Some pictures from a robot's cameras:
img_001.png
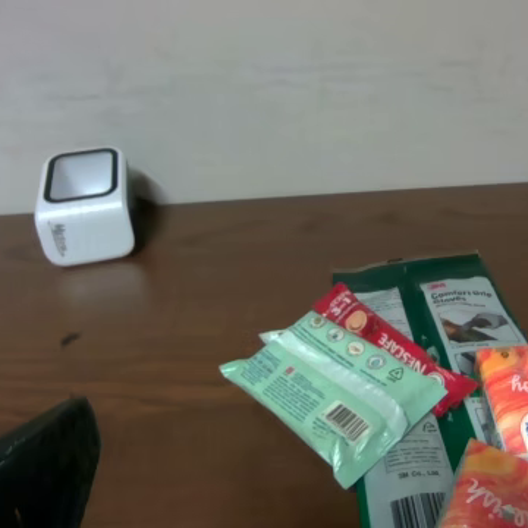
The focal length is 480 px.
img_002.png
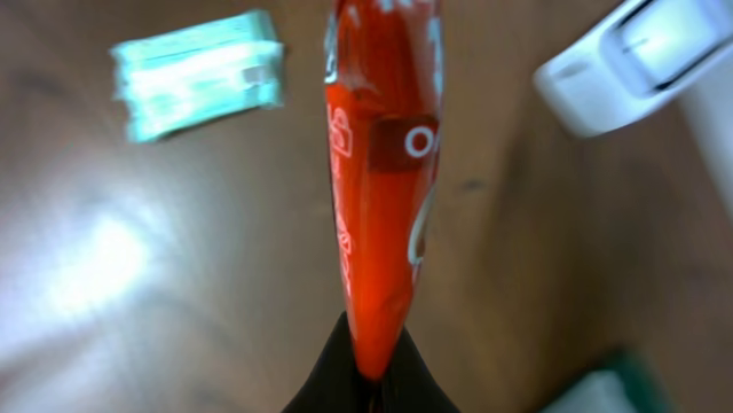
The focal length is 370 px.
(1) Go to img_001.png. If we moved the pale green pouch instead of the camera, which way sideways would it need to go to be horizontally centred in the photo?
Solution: left
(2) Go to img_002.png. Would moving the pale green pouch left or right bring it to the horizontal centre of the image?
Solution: right
